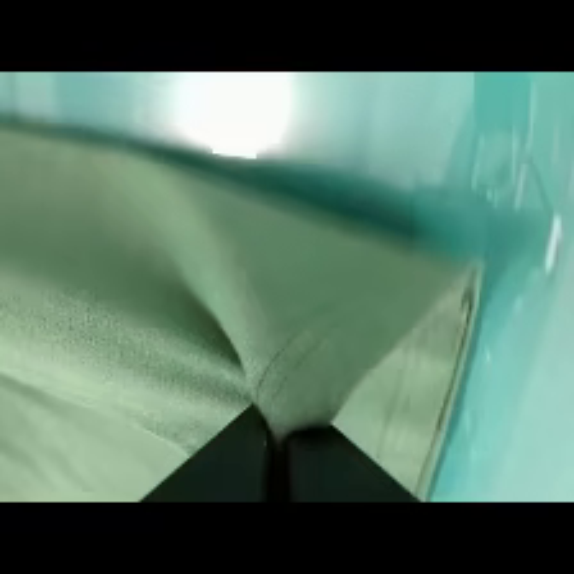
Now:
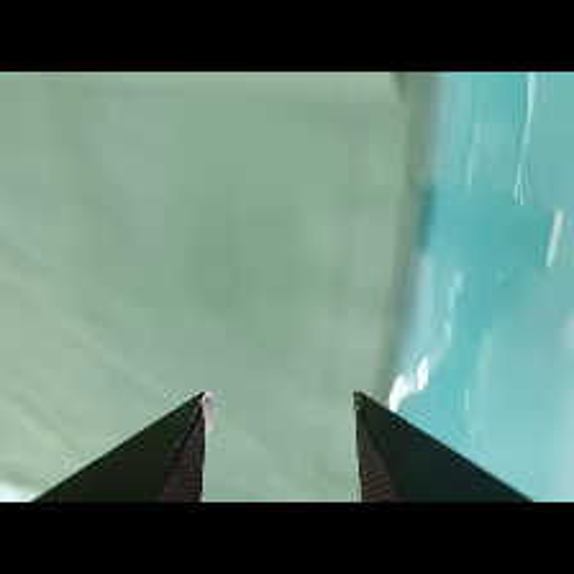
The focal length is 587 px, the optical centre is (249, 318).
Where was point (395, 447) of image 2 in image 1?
on the gripper
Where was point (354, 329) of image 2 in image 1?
out of view
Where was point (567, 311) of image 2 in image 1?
out of view
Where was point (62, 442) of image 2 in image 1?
out of view
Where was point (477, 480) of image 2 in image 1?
on the gripper
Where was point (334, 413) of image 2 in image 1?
out of view
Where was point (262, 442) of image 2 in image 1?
out of view
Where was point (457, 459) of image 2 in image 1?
on the gripper
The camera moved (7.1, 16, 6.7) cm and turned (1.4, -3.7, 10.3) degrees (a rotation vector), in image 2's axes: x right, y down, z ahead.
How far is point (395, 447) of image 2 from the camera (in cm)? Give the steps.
In image 1: it moves with the camera, so can't triangulate
Estimated depth ≈ 12.6 cm
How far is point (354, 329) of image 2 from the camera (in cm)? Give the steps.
In image 1: out of view, so can't triangulate
Estimated depth ≈ 29.8 cm
